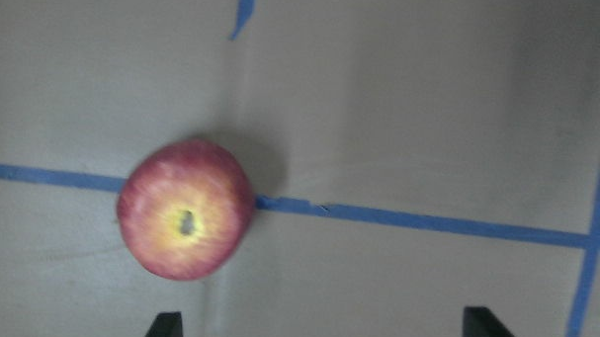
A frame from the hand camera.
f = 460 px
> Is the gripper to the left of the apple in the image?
no
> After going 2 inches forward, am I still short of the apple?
yes
